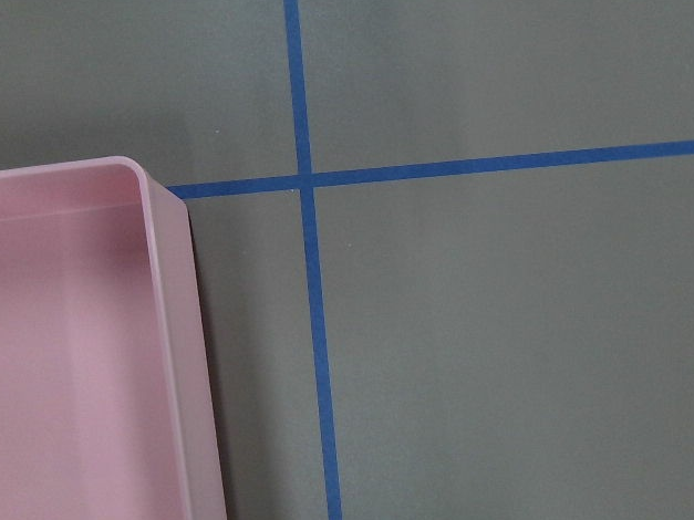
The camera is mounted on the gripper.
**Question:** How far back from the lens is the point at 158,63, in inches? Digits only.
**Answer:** 14.5

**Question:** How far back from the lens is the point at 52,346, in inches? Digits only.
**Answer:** 14.5

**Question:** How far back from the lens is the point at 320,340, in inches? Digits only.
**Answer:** 14.7

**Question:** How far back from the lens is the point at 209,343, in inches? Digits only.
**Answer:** 14.7

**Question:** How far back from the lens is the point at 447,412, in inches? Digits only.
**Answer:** 14.8

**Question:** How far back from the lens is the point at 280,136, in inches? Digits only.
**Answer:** 14.6

